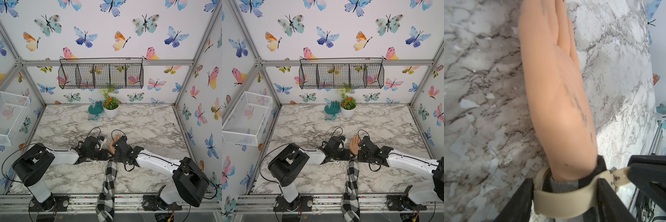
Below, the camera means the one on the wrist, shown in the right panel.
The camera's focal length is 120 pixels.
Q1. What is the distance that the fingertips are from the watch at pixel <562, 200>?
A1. 2.4cm

